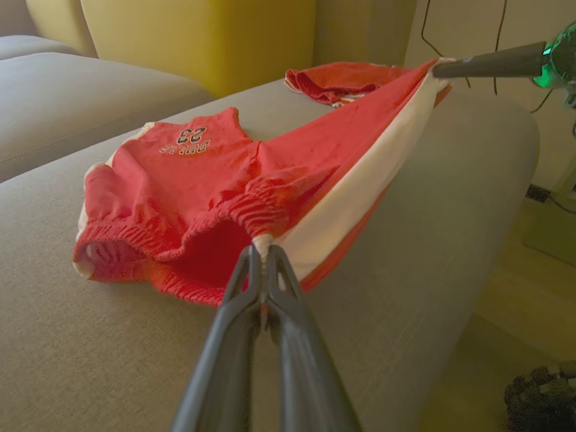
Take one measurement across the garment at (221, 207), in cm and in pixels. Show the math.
True span ~ 20.9 cm
Edge pixels: (77, 239), (397, 169)
Span in the image = sqrt((397 - 77)**2 + (239 - 169)**2) = 328 px
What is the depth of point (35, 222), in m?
0.28
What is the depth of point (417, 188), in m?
0.33
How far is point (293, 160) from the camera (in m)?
0.29
